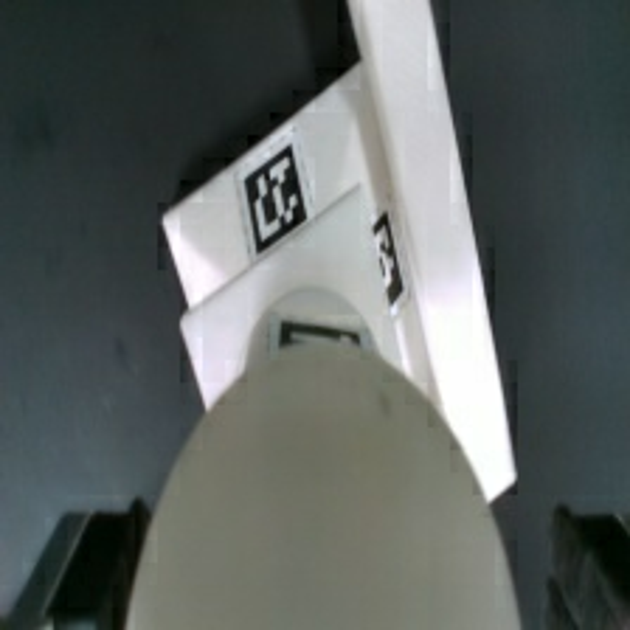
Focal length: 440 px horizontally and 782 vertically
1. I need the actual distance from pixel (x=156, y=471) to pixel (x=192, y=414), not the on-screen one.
About 2 centimetres
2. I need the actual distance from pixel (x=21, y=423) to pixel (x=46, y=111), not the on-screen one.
About 8 centimetres
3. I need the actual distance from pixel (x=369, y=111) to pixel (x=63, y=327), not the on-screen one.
About 14 centimetres
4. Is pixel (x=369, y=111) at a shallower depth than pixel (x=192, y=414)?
Yes
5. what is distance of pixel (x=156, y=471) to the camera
About 20 centimetres
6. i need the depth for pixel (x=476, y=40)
About 18 centimetres
